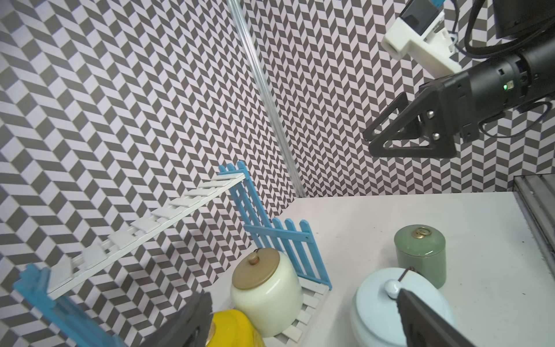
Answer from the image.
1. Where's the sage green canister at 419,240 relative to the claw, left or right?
Right.
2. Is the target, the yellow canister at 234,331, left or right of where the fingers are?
Left.
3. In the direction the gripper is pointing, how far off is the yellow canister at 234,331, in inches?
4.0in.
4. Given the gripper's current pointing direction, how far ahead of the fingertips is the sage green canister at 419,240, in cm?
20.1cm.
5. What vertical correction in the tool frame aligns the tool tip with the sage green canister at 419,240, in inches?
Down: 5.6in.
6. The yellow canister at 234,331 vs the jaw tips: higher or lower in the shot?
Lower.
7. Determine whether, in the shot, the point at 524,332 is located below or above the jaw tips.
Below.
